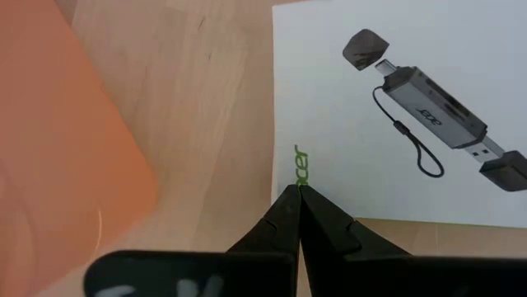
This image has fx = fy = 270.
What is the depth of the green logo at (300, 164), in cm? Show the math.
True span ≈ 1.3 cm
Endpoints: (300, 151), (302, 184)
Span in pixels = sqrt((302 - 300)^2 + (184 - 151)^2) = 33 px
Depth = focal length * true span / span in pixels = 270 * 1.3 / 33 = 10.6 cm
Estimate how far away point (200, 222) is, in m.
0.120
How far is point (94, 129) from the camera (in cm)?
12.2
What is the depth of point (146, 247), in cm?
12.3
